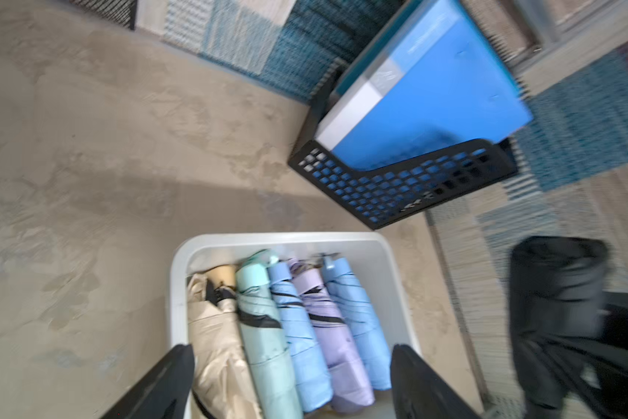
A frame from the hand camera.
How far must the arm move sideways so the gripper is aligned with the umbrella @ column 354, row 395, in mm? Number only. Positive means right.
+70

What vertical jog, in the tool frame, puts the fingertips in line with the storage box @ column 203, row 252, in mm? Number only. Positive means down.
+42

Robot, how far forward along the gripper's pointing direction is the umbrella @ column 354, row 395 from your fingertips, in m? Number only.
0.107

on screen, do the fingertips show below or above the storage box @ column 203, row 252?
below

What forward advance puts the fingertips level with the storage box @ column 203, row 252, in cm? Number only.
12.5

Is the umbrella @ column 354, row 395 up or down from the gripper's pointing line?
down

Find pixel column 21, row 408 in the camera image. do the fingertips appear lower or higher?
higher

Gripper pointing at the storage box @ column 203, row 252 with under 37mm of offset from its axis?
no

